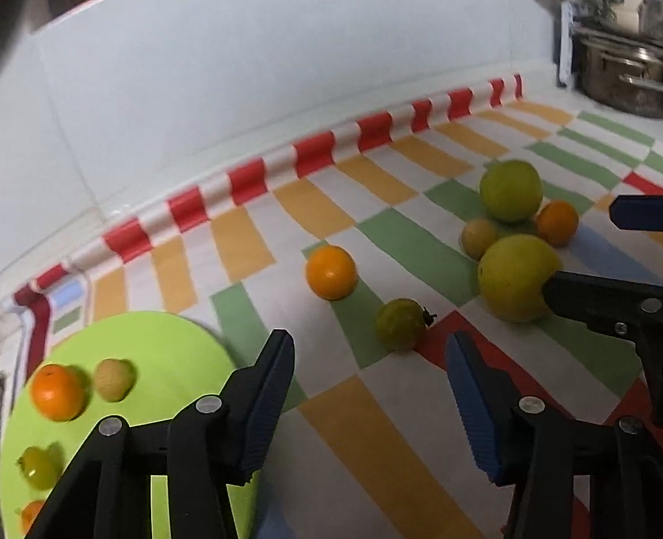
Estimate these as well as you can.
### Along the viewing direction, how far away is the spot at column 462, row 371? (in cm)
~9.7 cm

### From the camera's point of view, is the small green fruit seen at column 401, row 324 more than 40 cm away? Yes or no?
No

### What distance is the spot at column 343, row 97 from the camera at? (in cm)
~35.8 cm

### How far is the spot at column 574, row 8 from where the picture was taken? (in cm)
~36.8 cm

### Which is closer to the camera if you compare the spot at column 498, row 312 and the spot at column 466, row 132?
The spot at column 498, row 312

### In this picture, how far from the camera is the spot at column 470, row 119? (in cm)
~40.7 cm

